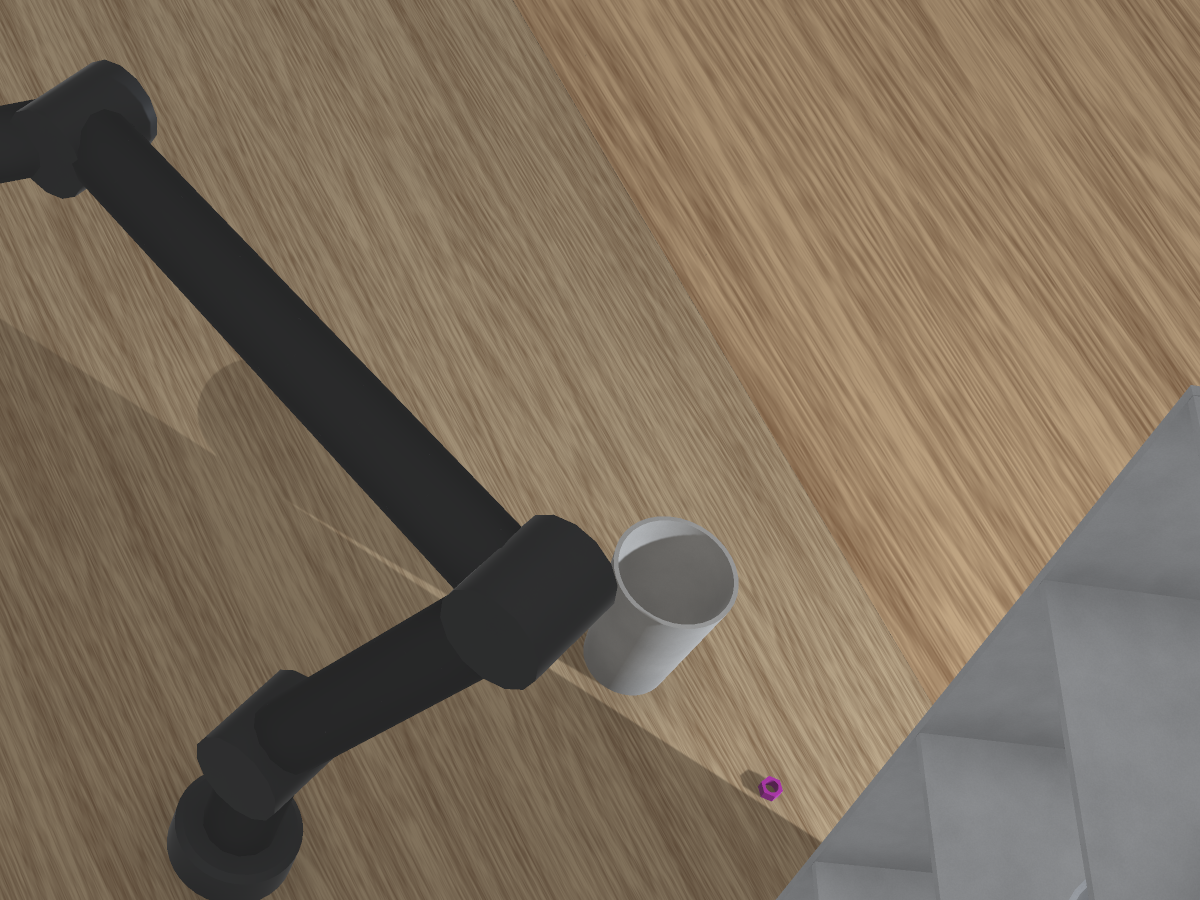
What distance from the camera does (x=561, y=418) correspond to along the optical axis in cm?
181.7

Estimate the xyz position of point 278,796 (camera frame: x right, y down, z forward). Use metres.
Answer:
(-0.171, 0.184, 1.437)

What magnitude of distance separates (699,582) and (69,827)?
1.355 ft

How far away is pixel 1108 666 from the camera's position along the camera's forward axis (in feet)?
4.075

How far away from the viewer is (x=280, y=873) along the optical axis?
1535 millimetres

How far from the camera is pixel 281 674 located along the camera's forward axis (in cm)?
147.4

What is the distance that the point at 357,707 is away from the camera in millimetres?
1349

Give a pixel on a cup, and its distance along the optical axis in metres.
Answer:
[669, 589], 1.707 metres

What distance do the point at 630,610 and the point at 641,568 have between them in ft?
0.242

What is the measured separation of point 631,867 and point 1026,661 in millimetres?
399

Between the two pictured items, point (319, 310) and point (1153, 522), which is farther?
point (319, 310)

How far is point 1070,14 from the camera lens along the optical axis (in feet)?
11.110

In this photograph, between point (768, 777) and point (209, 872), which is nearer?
point (209, 872)

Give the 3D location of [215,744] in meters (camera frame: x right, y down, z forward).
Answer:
(-0.205, 0.157, 1.441)

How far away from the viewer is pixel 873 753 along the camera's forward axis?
173.9cm

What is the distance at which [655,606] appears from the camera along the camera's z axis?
1.721 metres

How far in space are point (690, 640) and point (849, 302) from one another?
1405 millimetres

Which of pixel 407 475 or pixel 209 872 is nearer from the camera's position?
pixel 407 475
